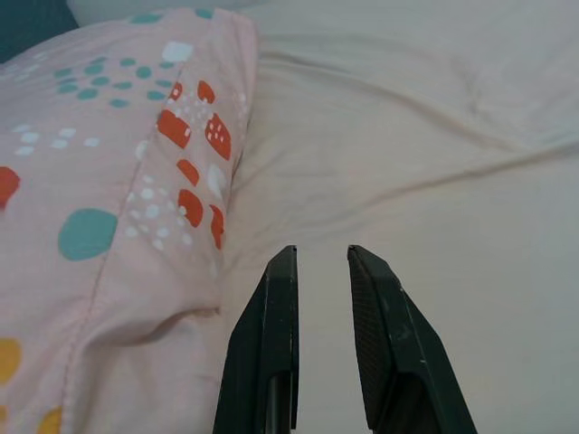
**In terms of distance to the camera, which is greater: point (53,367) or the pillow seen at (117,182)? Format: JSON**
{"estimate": "pillow seen at (117,182)"}

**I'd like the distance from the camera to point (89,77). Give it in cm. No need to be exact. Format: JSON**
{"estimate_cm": 28}

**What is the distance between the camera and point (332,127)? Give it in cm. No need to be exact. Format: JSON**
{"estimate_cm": 43}

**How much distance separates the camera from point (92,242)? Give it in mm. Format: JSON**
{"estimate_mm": 176}

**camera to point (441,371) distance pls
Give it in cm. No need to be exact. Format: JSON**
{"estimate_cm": 7}

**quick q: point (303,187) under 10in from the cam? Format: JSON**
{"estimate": false}

